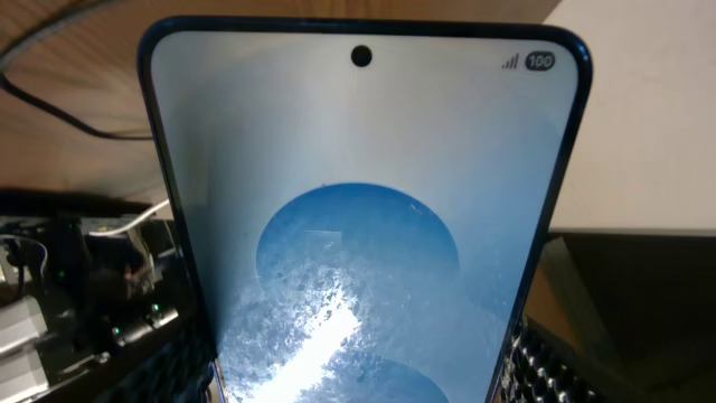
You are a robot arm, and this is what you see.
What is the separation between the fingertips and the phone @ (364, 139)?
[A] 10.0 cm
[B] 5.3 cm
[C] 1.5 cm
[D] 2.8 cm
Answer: B
